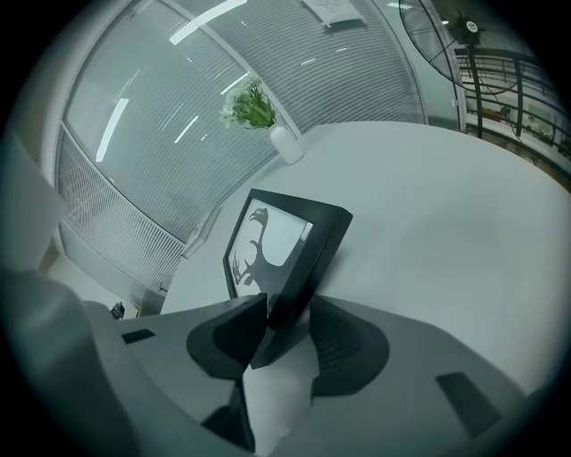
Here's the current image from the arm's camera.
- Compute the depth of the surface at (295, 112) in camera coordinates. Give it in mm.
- 561 millimeters
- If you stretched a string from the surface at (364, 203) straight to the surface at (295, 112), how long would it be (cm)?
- 70.4 centimeters
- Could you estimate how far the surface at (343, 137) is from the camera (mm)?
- 302 millimeters
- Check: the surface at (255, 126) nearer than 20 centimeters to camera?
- no
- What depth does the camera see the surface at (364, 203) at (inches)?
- 5.7 inches
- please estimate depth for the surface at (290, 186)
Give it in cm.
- 29.5 centimeters
